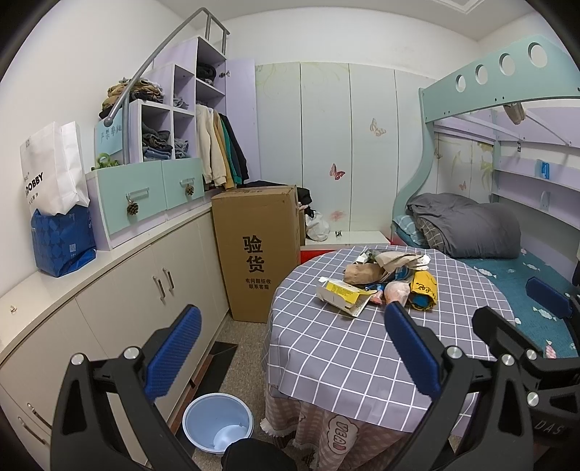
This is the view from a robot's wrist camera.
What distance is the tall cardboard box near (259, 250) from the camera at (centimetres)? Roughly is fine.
122 centimetres
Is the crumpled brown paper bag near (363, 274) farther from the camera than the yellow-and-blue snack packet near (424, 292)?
yes
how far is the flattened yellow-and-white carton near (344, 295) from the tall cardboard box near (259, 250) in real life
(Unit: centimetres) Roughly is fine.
88 centimetres
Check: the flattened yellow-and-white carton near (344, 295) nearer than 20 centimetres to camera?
no
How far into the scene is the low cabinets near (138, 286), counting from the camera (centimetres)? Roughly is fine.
63 centimetres
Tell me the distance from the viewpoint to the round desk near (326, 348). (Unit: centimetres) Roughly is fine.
32 centimetres
